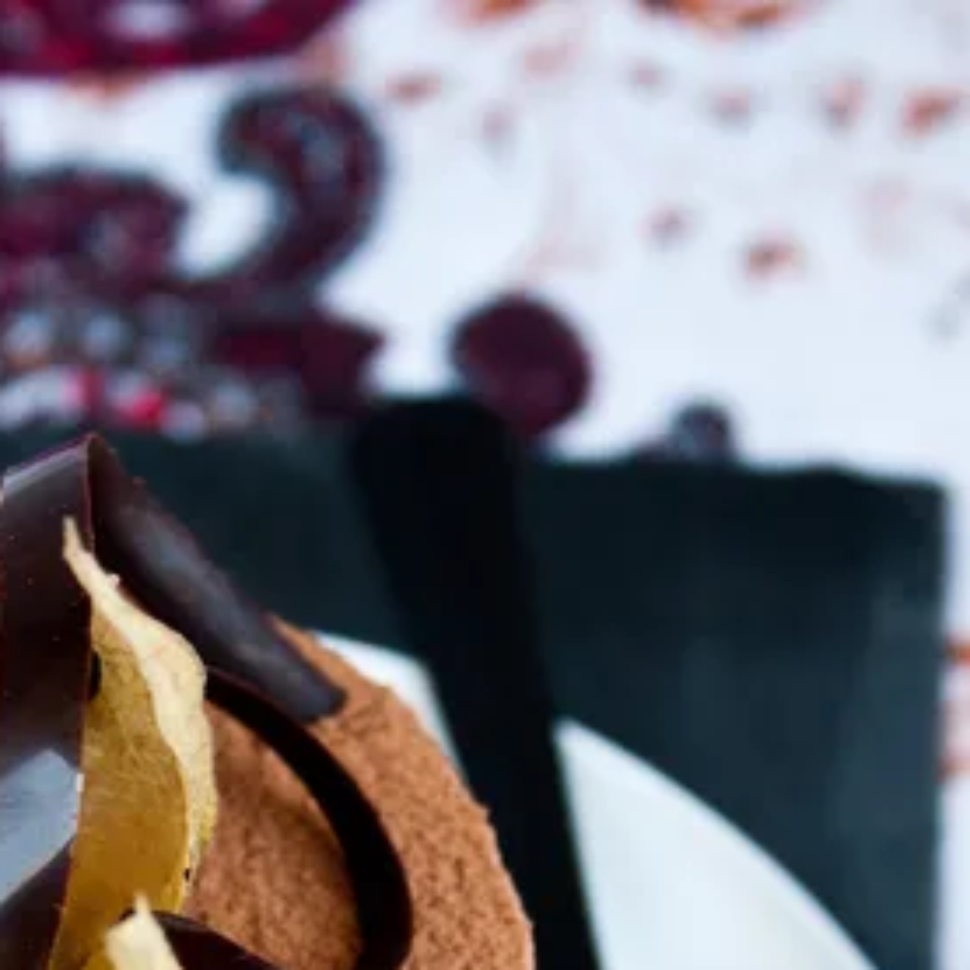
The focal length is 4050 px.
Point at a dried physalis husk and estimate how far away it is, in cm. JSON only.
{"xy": [134, 768], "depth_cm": 24.1}
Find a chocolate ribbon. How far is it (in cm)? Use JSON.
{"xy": [246, 698], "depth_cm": 25.7}
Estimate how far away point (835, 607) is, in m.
0.350
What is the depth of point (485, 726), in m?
0.313
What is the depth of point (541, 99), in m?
0.409
